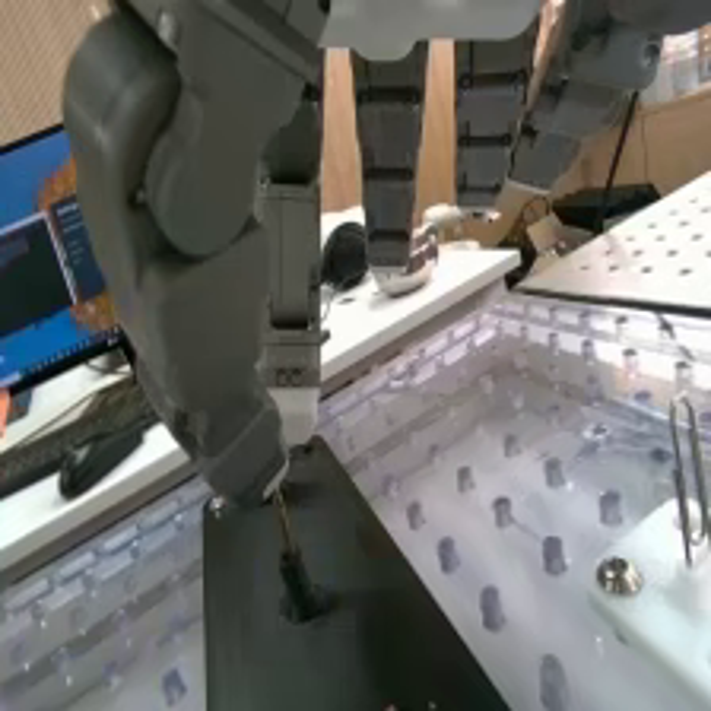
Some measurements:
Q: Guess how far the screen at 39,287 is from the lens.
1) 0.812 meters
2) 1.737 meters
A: 1
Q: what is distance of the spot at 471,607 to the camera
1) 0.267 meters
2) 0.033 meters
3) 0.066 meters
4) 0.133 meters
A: 4
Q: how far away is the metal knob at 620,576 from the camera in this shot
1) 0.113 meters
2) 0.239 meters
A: 1
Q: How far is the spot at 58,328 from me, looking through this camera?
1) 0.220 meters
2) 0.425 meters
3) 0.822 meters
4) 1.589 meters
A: 3
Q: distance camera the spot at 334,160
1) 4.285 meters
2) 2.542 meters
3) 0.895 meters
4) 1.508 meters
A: 2
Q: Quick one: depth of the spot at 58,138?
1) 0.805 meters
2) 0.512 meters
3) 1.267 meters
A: 1
